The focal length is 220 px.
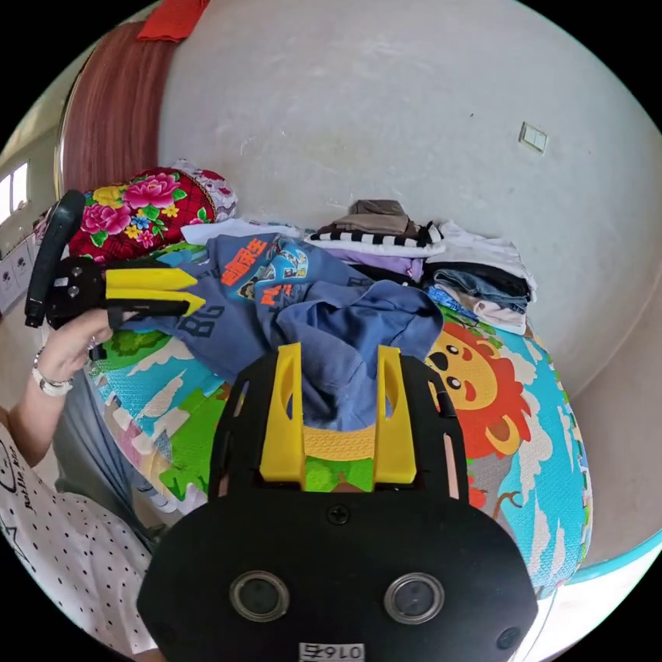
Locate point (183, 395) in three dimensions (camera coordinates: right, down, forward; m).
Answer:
(-0.192, 0.080, 0.236)

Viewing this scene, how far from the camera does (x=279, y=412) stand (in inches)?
2.98

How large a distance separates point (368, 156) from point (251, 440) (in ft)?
2.849

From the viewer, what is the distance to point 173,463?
170 mm

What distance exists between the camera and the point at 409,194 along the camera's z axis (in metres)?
0.645

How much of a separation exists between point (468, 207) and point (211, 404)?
86.5 cm

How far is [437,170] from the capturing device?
21.99 inches

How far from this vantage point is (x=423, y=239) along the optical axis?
50.0 centimetres

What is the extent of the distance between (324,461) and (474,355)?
1.158ft

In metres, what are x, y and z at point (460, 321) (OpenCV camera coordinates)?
(0.318, -0.028, 0.481)

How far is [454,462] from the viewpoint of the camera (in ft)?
0.183

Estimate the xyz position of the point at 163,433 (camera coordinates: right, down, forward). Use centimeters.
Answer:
(-19.9, 11.5, 19.3)

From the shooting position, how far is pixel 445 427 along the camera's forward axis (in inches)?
2.65

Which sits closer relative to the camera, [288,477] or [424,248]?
[288,477]

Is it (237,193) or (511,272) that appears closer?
(511,272)

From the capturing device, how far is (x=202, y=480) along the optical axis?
0.165m

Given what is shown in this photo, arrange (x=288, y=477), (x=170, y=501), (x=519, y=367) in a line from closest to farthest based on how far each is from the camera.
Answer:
(x=288, y=477) → (x=170, y=501) → (x=519, y=367)

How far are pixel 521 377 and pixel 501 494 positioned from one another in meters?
0.271

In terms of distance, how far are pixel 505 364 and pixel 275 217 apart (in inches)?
39.34

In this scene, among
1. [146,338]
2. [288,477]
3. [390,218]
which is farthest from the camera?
[390,218]

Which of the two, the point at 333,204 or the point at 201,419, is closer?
the point at 201,419

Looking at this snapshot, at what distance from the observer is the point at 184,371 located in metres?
0.266

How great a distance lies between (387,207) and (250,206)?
633 millimetres
